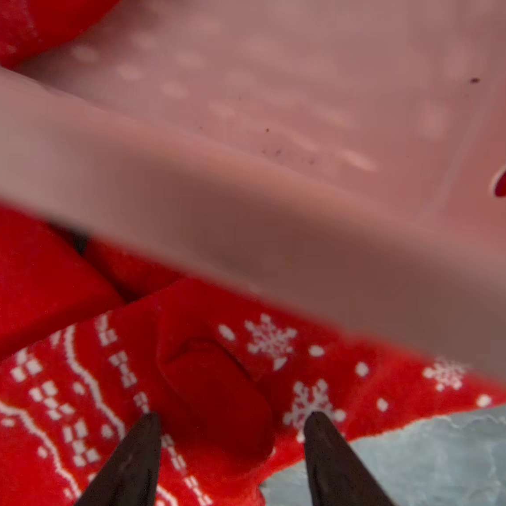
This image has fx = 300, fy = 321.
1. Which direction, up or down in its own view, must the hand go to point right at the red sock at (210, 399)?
Up
